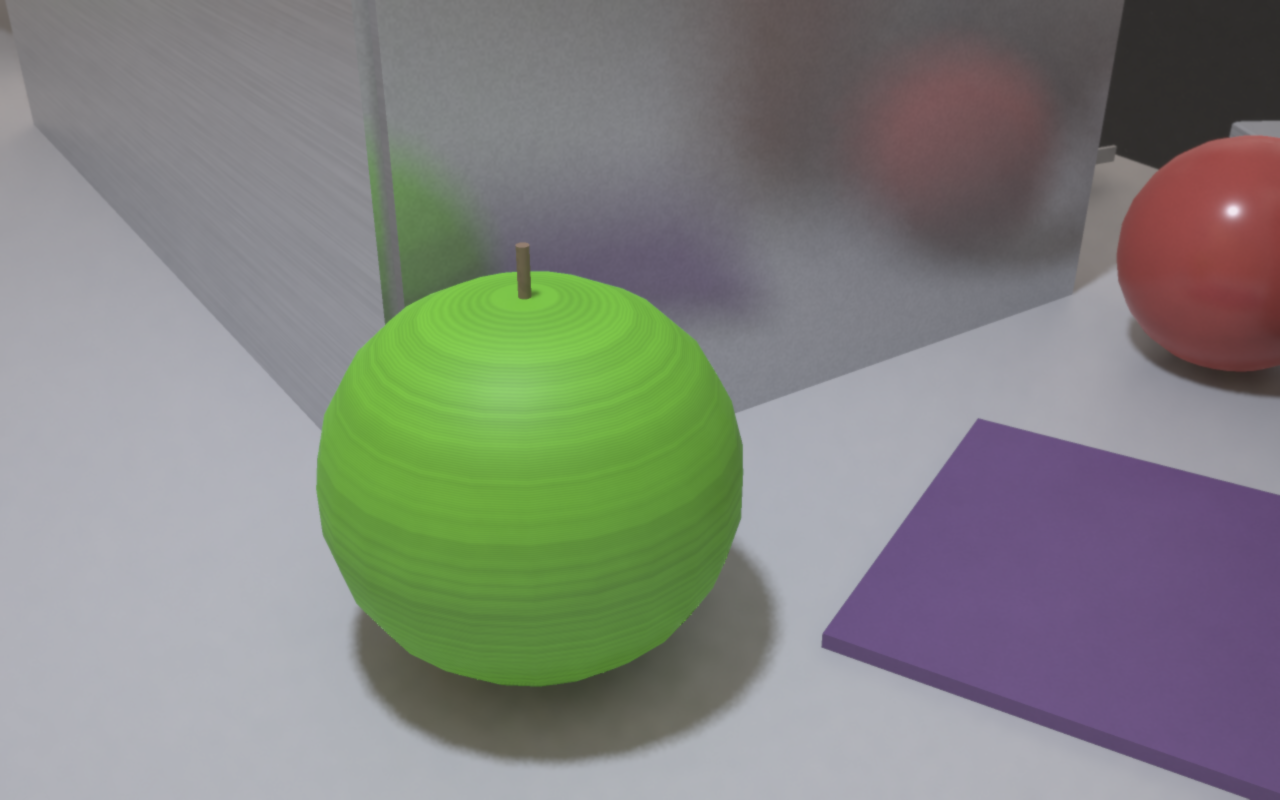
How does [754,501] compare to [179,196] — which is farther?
[179,196]

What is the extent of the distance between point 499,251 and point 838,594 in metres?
0.108

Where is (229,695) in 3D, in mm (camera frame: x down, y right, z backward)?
(59, -82, -256)

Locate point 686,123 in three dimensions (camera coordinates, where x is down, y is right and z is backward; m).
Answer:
(-0.066, 0.011, -0.307)

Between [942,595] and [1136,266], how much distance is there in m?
0.138

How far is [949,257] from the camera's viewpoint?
0.383m

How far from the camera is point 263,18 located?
0.973 ft

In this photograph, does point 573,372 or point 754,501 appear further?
point 754,501

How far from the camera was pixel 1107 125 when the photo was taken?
3167 mm

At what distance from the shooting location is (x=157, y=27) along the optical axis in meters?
0.374

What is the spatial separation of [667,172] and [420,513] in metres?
0.125

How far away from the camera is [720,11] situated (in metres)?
0.299

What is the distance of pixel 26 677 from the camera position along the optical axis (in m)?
0.261

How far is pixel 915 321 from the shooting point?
386mm

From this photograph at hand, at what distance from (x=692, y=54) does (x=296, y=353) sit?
0.438 feet

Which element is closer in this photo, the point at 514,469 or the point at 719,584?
the point at 514,469

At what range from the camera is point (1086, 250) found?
46.1 cm
